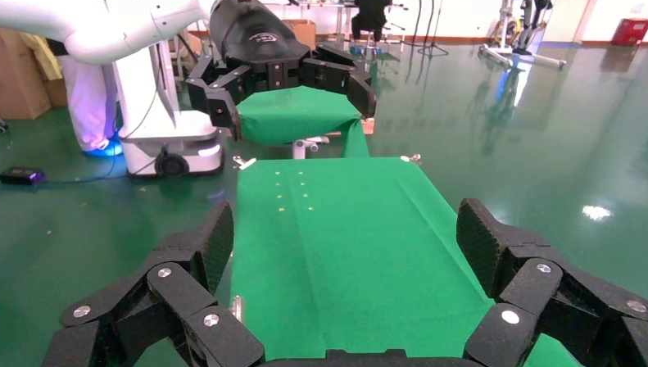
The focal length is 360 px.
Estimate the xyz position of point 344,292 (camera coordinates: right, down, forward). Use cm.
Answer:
(3.9, 20.9, 67.8)

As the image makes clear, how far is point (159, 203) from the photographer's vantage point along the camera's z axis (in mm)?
1661

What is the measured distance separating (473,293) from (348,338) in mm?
263

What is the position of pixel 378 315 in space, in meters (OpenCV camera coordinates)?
(0.097, 0.238, 0.637)

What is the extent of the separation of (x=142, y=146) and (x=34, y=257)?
641mm

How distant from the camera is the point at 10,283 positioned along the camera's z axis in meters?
1.256

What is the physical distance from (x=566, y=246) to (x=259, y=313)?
1.501 meters

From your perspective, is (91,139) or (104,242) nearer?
(104,242)

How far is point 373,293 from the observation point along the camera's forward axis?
67.7cm

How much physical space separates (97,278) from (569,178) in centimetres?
238.2

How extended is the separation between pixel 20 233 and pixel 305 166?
4.339 ft

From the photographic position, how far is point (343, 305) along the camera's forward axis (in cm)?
65.4

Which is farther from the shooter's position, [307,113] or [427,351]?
[307,113]

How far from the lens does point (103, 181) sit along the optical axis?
183.1 cm

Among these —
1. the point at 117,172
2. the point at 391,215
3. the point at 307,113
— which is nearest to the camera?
the point at 391,215

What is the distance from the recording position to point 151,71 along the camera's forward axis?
5.432 ft

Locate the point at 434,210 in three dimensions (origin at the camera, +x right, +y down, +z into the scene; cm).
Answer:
(27.8, 6.9, 89.7)

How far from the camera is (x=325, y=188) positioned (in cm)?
97.9

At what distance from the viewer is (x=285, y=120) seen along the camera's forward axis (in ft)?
4.478

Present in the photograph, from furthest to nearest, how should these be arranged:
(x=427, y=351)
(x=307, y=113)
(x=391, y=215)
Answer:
(x=307, y=113), (x=391, y=215), (x=427, y=351)

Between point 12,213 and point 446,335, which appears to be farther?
point 12,213

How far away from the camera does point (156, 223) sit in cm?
153.9

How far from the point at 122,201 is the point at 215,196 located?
0.439m
